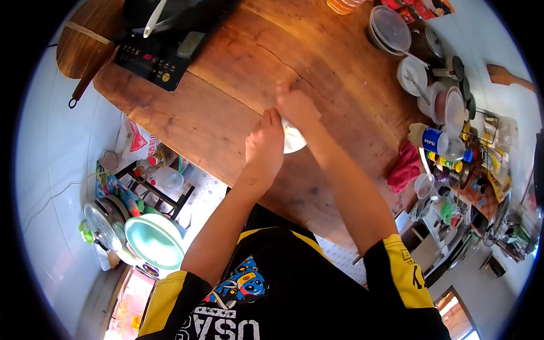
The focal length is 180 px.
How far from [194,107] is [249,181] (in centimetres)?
27.2

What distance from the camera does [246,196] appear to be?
28.9 centimetres

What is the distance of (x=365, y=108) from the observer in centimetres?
43.3

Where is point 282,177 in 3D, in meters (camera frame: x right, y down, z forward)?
(0.001, 0.012, 0.494)

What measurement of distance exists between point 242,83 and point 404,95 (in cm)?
49.5

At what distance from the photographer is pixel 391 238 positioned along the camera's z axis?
0.199 meters

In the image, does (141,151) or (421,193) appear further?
(141,151)

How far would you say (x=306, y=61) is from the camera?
37.1cm

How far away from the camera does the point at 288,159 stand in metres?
0.484

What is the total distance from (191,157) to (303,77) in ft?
1.207

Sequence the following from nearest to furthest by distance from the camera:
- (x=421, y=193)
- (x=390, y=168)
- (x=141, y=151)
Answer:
(x=390, y=168) < (x=421, y=193) < (x=141, y=151)

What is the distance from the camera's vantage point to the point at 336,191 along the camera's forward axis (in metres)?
0.255

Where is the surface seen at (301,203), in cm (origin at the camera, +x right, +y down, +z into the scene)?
(5.8, 9.1, 53.4)

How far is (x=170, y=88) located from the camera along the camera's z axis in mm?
326

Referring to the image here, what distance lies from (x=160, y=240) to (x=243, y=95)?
93.5 centimetres

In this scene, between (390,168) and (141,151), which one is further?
(141,151)

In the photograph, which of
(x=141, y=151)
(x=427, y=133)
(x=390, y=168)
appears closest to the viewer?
(x=427, y=133)

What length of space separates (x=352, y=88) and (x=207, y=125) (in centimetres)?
40.1

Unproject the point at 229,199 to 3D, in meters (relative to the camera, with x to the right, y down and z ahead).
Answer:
(-0.090, 0.044, 0.287)

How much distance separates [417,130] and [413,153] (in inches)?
4.19

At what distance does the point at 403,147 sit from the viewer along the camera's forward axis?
485 millimetres

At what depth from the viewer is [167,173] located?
0.845 metres
